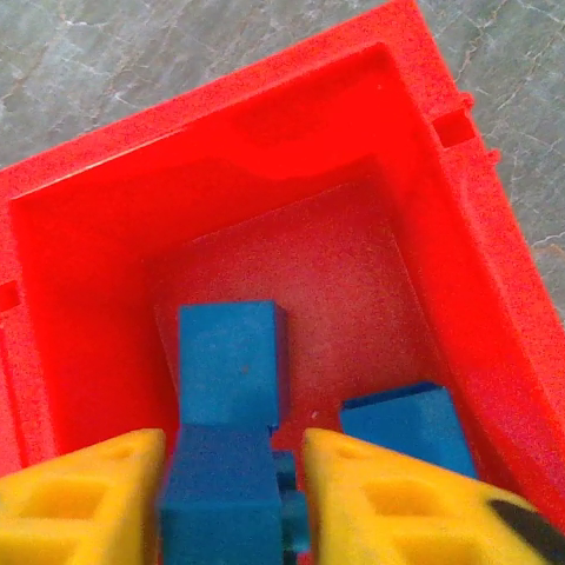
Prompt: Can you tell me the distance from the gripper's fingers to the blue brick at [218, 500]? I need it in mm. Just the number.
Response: 23

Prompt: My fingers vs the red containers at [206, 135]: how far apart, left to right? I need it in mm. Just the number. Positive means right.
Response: -7

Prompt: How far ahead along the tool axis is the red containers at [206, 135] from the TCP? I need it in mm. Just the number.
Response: 53

